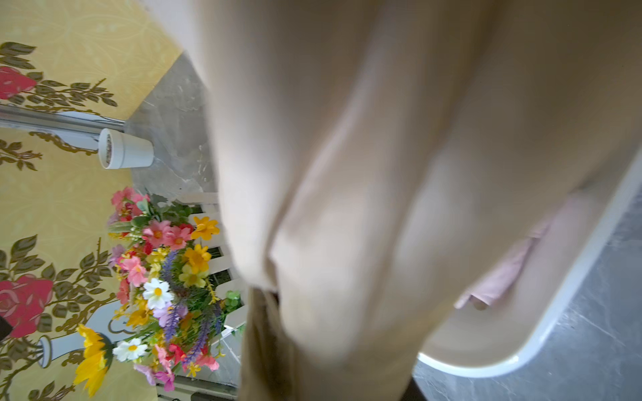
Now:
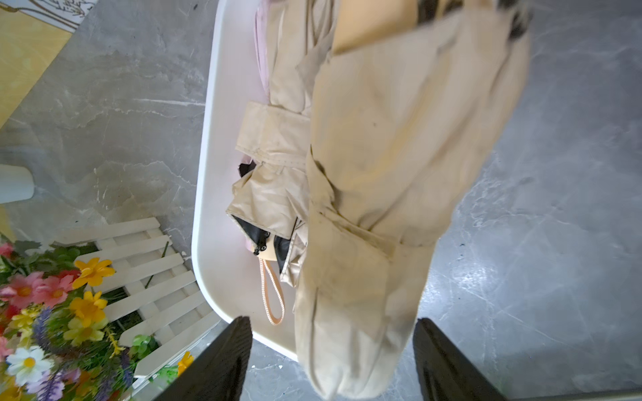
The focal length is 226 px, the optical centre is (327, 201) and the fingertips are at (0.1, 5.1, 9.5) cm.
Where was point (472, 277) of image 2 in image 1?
[595, 305]
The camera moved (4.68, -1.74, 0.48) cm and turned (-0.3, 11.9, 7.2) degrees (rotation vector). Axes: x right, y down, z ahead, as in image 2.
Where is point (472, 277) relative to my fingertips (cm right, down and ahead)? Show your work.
In image 1: (595, 305)
Lens distortion: small
With the camera's turn undone = (595, 305) rotated by (0.3, -11.9, -7.2) degrees = (511, 259)
Disparity in x = 511 - 472 = 39 px
Pixels from centre = 511 - 327 = 184 px
Depth = (focal length * move right - pixels from centre * move ahead) / disparity = (226 * 4.68 - 184 * 0.48) / 39 = (1057.68 - 88.32) / 39 = 969.36 / 39 = 24.9 cm
Right of the camera ≈ 15.9 cm
Down from the camera ≈ 7.8 cm
From the fingertips = (right, down, depth) - fingertips = (15.9, 7.8, 24.9) - (0.1, 5.1, 9.5) = (15.8, 2.7, 15.4) cm
If I closed now, would that point be between the fingertips? no
